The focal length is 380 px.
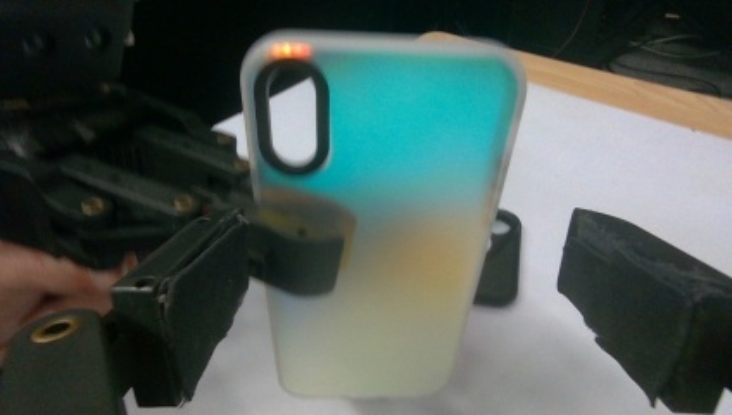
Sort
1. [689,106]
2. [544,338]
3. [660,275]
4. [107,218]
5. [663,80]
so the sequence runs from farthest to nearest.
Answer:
[663,80]
[689,106]
[544,338]
[107,218]
[660,275]

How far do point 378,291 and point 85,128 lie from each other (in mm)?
112

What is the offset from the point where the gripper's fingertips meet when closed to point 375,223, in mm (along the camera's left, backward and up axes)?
(6, -6, 3)

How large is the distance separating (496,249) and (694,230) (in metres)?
0.132

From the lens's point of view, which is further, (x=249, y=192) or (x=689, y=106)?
(x=689, y=106)

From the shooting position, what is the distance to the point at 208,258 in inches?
2.60

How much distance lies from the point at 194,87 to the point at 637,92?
93.5 centimetres

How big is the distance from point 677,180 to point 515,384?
20.8cm

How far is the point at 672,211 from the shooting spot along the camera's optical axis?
0.260m

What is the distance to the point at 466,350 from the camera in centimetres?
21.8

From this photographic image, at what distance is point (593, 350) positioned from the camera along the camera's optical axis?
206mm

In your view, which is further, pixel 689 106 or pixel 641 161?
pixel 689 106

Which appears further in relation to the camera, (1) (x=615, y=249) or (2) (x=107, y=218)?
(2) (x=107, y=218)

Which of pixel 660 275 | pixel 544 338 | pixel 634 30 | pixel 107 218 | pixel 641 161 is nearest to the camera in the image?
pixel 660 275

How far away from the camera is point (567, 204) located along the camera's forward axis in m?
0.281

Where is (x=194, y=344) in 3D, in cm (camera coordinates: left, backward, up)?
(3.0, -6.5, -2.4)

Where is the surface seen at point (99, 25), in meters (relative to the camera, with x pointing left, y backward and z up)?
(0.087, -0.121, 0.060)

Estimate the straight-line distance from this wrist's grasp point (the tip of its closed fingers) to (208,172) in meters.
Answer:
0.075

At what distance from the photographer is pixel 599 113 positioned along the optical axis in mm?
352

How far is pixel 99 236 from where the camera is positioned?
9.8 centimetres

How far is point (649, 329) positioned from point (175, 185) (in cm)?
14.7

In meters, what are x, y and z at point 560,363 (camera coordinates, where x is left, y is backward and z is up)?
(-0.107, -0.204, -0.085)

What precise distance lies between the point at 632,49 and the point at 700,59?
0.232m

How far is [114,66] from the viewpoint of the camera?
0.437ft

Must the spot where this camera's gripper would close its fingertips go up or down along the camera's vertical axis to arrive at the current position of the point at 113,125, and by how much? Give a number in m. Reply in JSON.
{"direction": "up", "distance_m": 0.037}

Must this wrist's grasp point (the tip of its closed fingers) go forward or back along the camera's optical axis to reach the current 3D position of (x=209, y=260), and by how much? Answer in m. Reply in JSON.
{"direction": "back", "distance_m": 0.045}

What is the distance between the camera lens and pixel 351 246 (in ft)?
0.402
